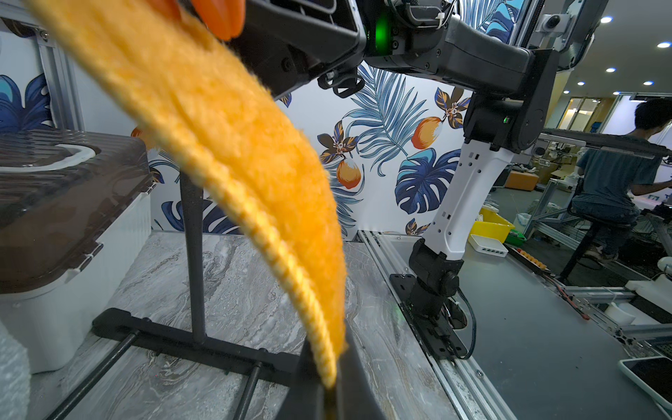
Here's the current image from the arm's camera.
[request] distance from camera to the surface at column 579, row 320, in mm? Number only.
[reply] 581
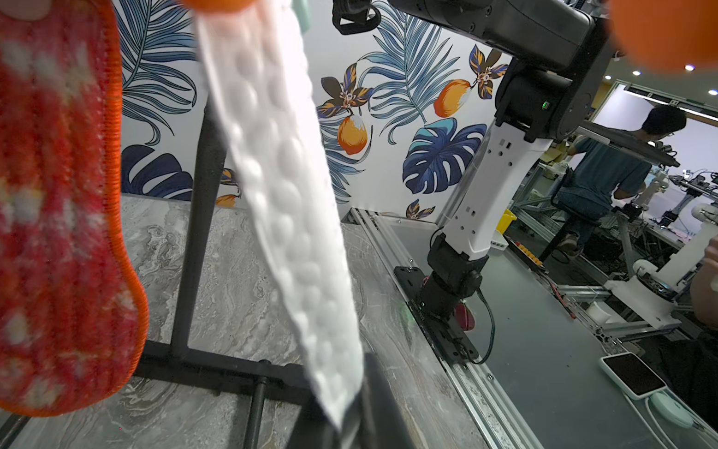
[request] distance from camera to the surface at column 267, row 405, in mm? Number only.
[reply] 358
